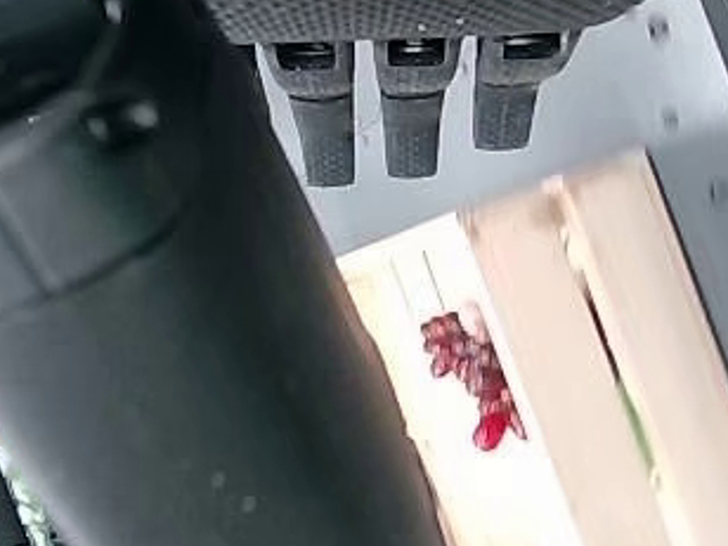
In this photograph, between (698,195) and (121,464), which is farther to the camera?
(698,195)

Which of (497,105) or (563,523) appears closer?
(497,105)

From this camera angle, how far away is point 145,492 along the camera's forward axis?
2.87 inches

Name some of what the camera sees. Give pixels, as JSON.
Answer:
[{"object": "grapes", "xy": [471, 377]}]

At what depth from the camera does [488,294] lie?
0.370 metres

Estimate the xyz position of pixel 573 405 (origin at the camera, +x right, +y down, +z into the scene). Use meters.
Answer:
(0.108, 0.067, 0.380)

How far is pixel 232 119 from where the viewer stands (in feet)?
0.213

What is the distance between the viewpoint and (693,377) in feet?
1.275

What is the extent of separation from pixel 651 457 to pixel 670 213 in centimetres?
12.9

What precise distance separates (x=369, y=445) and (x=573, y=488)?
12.54 inches

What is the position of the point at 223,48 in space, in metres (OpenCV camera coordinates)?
(-0.013, -0.021, 0.064)

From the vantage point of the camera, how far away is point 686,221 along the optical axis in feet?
1.194

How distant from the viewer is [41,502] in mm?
75

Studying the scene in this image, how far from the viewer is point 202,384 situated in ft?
0.222

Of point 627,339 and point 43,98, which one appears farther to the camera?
point 627,339

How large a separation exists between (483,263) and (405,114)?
214mm

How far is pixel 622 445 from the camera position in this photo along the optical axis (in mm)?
386

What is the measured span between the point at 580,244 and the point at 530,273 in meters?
0.032
